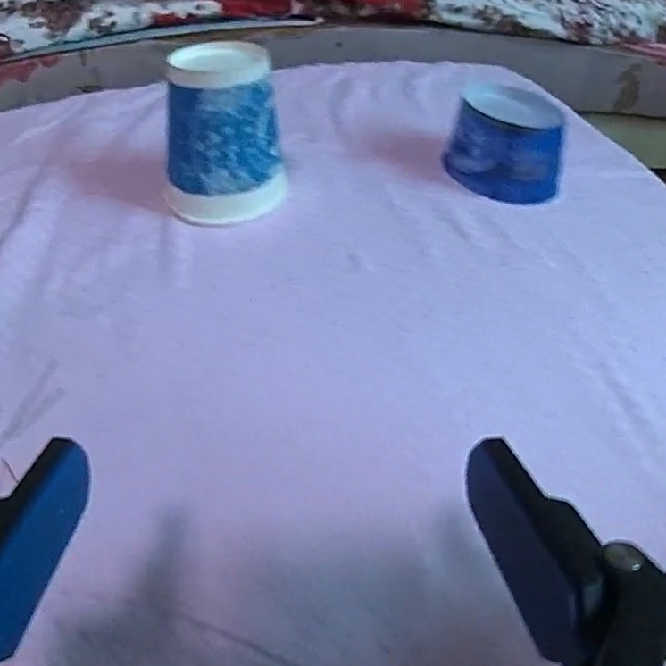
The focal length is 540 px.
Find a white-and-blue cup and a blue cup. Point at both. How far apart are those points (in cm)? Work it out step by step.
White-and-blue cup: at (222, 124), depth ~ 25.7 cm
Blue cup: at (504, 148), depth ~ 28.9 cm
Difference across the image ~ 16.0 cm
Depth difference = 28.9 - 25.7 = 3.2 cm
Distance = sqrt(difference across the image**2 + depth difference**2) = sqrt(16.0**2 + 3.2**2) = 16.3 cm
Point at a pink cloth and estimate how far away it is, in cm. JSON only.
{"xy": [277, 644], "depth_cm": 13.7}
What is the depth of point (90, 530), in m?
0.162
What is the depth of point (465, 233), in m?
0.285
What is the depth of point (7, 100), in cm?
46.1
